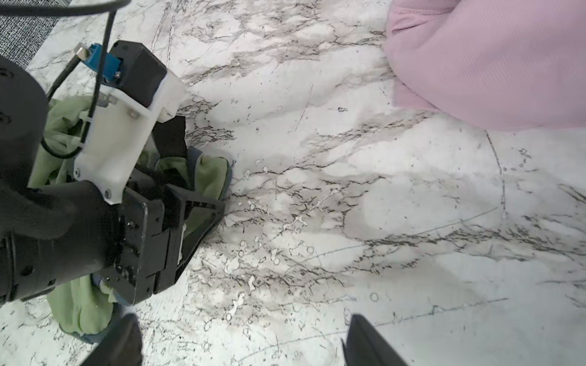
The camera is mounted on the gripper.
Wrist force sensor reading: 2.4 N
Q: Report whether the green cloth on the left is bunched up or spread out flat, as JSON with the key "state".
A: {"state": "bunched up"}
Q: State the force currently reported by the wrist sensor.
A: 2.4 N
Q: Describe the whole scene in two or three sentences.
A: A white surface with grey marble-like veining fills most of the view, with small clear droplets or specks scattered near the middle. On the left, a black and white robotic gripper with cables is over a green cloth, and a smooth pink fabric lies at the upper right. Two blurry dark tips poke in at the bottom edge.
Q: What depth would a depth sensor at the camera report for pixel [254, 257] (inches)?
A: 10.3 inches.
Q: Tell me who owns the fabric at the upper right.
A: Can't tell from the photo.
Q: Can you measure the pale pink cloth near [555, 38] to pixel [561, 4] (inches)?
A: 0.8 inches.
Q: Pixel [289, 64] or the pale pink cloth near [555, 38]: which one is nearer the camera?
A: The pale pink cloth near [555, 38].
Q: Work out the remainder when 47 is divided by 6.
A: 5
